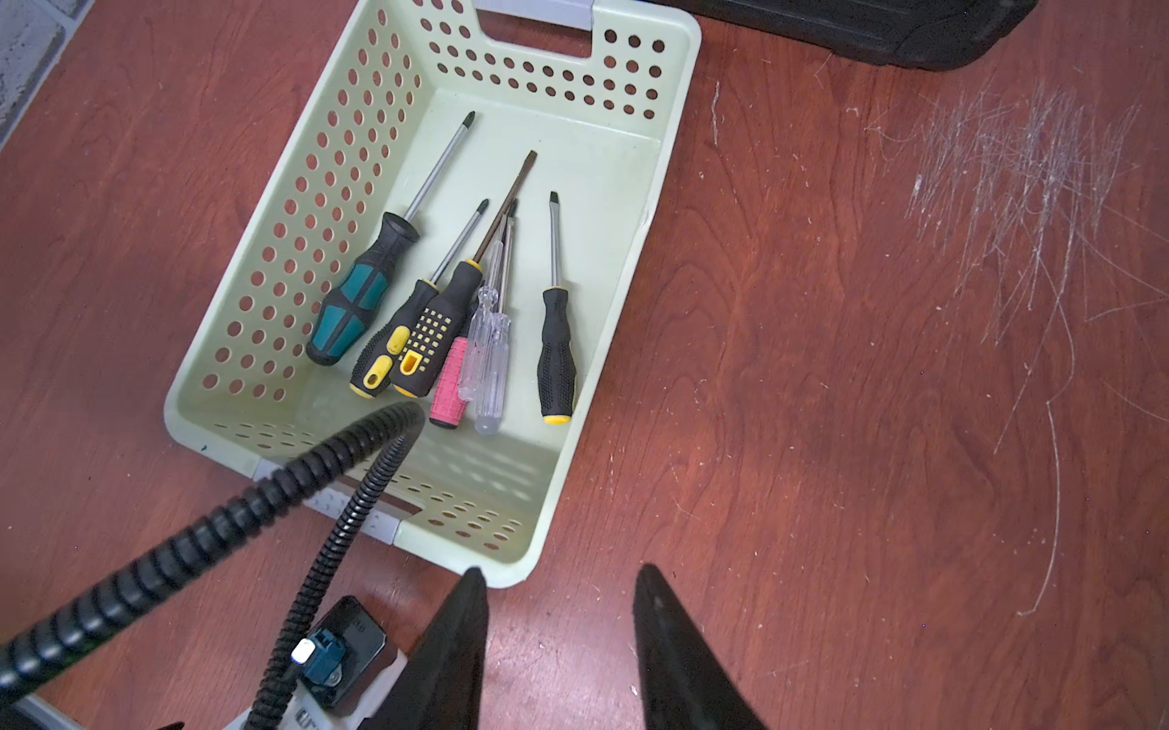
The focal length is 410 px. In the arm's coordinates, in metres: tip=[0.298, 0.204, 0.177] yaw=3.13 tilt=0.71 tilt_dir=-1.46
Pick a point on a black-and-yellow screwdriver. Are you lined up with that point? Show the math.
Black-and-yellow screwdriver: pixel (554, 368)
Spot straight below the gripper: (597, 515)
Gap right in the picture ≈ -0.025 m
Gap up in the picture ≈ 0.083 m
Picture right, in the arm's axes = (cos(yaw), sin(yaw)) = (cos(3.13), sin(3.13)) = (-1.000, 0.012)
Picture up, in the arm's axes = (-sin(yaw), cos(yaw)) = (-0.012, -1.000)
Move = gap right × picture right + gap up × picture up = -0.025 × (-1.000, 0.012) + 0.083 × (-0.012, -1.000) = (0.024, -0.083) m
Target = tip + move = (0.298, 0.204) + (0.024, -0.083) = (0.322, 0.121) m
Distance to move = √(0.024² + (-0.083)²) = 0.086 m
Lined up (within 0.02 m)? 0.086 ≥ 0.02, so no
